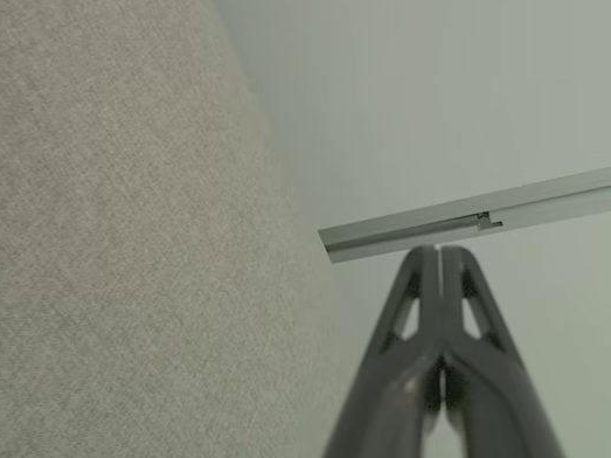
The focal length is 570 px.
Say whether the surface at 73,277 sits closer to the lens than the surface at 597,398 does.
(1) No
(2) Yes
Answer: (2) Yes
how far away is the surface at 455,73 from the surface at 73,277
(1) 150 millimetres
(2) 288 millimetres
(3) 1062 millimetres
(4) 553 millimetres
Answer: (4) 553 millimetres
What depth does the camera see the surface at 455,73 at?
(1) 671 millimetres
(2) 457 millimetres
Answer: (1) 671 millimetres
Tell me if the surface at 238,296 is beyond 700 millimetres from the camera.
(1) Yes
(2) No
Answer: (2) No
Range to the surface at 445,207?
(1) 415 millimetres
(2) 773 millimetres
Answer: (2) 773 millimetres
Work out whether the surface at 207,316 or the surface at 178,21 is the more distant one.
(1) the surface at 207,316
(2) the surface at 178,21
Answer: (2) the surface at 178,21
